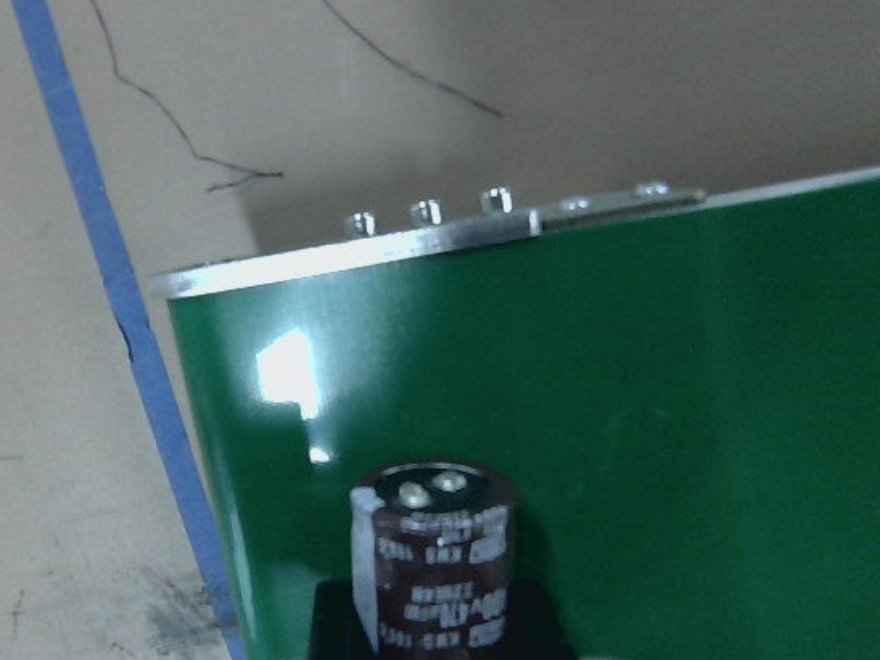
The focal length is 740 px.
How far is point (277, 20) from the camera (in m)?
0.211
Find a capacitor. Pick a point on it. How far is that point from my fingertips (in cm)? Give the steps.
Where the fingertips would meet: at (427, 627), depth ≈ 16.0 cm
Capacitor: at (431, 522), depth ≈ 12.7 cm
Ahead = object depth - fingertip depth = 12.7 - 16.0 = -3.3 cm
Right of the fingertips ≈ -0.2 cm
Down from the fingertips ≈ -3.0 cm
Total distance = sqrt(ahead^2 + right^2 + down^2) = sqrt((-3.3)^2 + (-0.2)^2 + (-3.0)^2) = 4.5 cm
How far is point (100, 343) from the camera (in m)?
0.229
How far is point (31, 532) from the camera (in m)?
0.242
